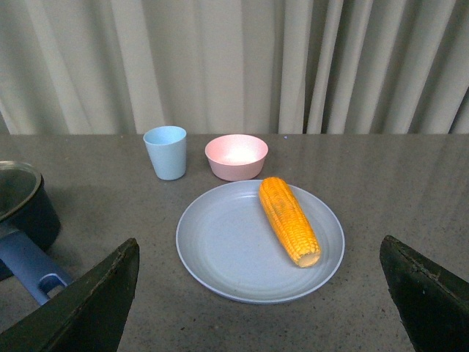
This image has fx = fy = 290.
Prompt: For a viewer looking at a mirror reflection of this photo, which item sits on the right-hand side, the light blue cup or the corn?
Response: The light blue cup.

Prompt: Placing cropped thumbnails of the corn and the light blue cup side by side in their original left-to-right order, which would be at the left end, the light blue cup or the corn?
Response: The light blue cup.

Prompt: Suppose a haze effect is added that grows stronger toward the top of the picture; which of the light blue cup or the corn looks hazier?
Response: The light blue cup.

